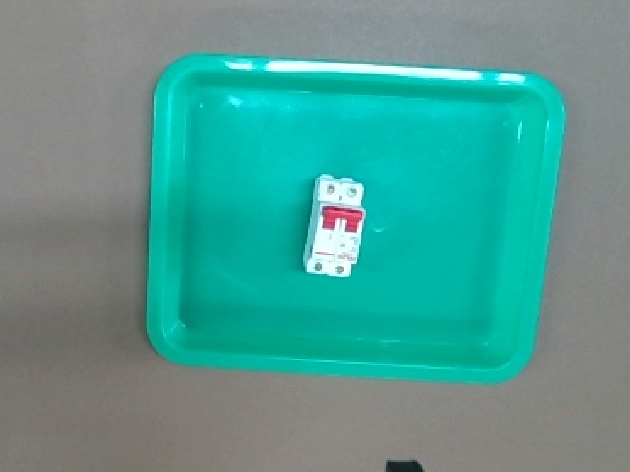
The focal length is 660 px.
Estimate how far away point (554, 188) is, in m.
0.532
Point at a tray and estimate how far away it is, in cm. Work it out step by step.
Position in the image: (453, 149)
Edges: (151, 207), (549, 230)
Apparent size = sqrt((549 - 151)^2 + (230 - 207)^2) = 399 px
True size: about 32.9 cm
Distance = focal length * true size / apparent size = 660 * 32.9 / 399 = 54.4 cm
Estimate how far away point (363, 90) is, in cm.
54.5
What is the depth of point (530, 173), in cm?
54.1
